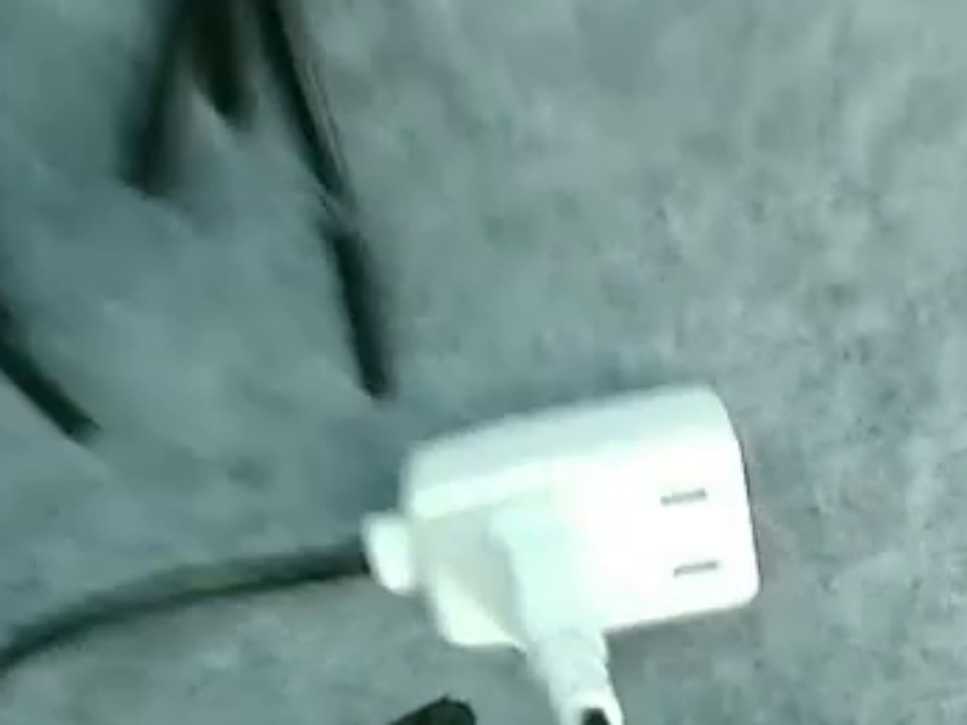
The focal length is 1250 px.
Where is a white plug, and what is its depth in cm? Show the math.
Location: (558, 528)
Edges: (462, 646), (712, 391)
Apparent span = sqrt((712 - 462)^2 + (646 - 391)^2) = 357 px
Real span: about 5.5 cm
Distance from the camera = focal length * real span / apparent span = 1250 * 5.5 / 357 = 19.3 cm
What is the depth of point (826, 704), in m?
0.221
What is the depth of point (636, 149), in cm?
17.3
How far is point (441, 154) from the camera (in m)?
0.172
